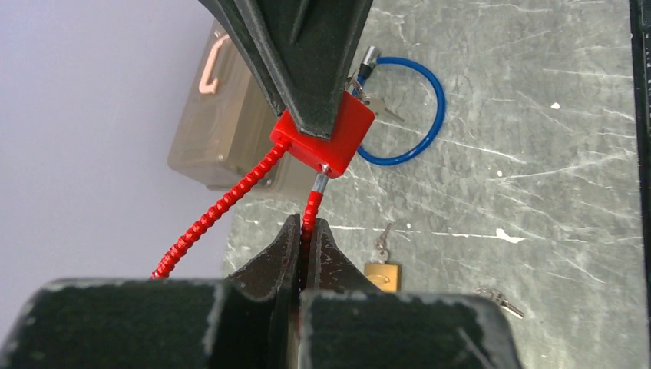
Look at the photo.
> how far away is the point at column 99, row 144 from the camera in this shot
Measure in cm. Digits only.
58.3
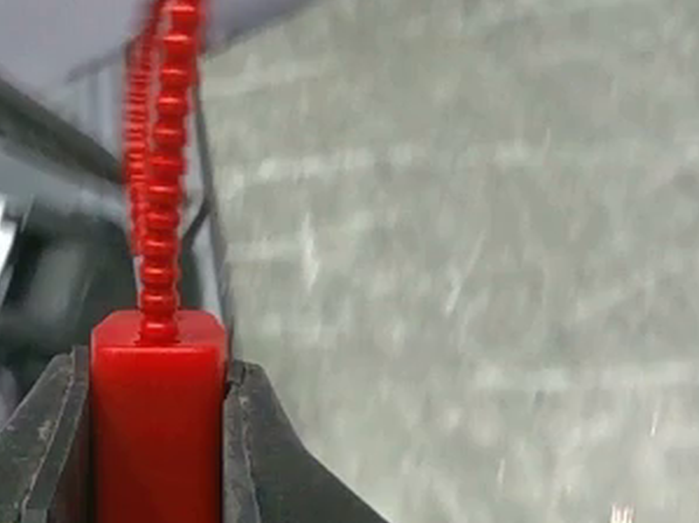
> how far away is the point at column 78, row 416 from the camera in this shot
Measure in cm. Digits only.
11.5
